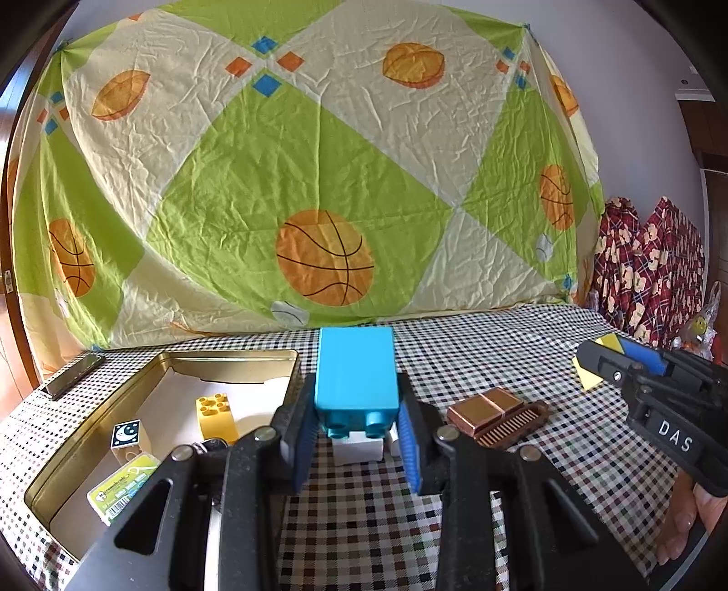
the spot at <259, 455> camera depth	7 centimeters
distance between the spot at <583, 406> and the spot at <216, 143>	62 centimeters
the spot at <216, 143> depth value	34 centimeters
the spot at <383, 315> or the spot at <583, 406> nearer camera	the spot at <583, 406>
